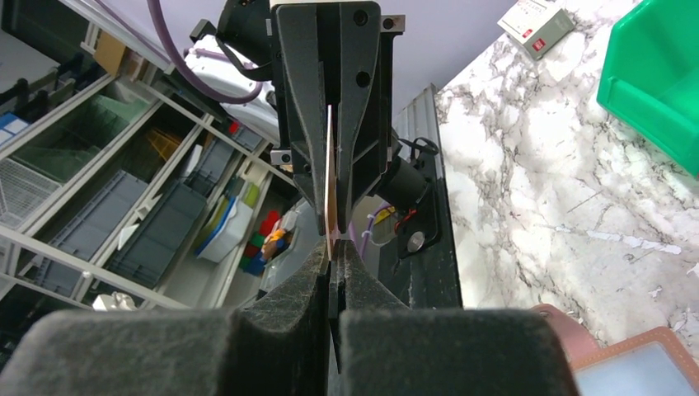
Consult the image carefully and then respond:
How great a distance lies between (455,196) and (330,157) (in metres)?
0.325

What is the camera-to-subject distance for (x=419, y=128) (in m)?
0.641

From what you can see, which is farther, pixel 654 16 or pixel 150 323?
pixel 654 16

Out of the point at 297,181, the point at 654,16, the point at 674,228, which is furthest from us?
the point at 654,16

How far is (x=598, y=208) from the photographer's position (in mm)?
292

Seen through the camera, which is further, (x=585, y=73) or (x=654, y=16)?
(x=585, y=73)

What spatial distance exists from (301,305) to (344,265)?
3.2 cm

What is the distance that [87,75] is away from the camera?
225.3cm

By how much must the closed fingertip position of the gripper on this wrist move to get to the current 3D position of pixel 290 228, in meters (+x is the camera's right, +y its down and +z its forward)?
(-0.149, 0.053, 0.753)

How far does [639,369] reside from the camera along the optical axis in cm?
19.8

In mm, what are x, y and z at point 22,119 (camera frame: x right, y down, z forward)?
(-1772, -437, 1900)

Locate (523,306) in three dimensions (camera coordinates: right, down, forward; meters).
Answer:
(0.145, 0.090, 0.301)

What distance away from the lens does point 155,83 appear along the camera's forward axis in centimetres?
242.9

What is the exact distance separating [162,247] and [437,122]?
1.756 metres

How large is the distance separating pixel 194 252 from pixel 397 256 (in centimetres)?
209.0

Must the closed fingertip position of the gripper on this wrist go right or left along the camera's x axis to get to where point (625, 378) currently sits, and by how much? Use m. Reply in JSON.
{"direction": "right", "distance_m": 0.164}

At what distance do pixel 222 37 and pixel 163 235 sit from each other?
189.7 cm

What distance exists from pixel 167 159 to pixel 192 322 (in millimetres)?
2695

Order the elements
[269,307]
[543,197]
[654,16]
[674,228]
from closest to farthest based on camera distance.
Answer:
[269,307]
[674,228]
[654,16]
[543,197]

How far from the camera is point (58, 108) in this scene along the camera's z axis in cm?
202.3

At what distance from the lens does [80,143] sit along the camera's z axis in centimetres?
212.0

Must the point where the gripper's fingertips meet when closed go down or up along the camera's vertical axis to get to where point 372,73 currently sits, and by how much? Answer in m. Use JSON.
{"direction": "up", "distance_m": 0.084}

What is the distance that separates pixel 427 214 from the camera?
0.471 m

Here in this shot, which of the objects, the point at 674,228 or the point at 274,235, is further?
the point at 274,235

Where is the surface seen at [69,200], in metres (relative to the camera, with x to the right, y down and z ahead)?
(-1.472, -0.002, 1.840)

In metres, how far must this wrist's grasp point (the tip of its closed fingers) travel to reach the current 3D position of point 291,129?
0.093

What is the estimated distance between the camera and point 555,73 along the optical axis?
425mm
